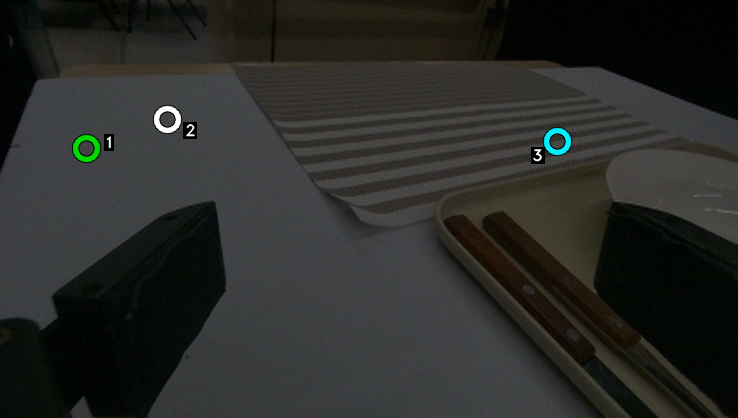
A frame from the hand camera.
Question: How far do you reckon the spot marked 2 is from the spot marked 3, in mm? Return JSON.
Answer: {"result_mm": 356}

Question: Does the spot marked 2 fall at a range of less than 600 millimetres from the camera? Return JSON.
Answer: {"result": true}

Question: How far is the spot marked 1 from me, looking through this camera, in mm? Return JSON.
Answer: {"result_mm": 247}

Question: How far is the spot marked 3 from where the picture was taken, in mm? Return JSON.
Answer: {"result_mm": 375}

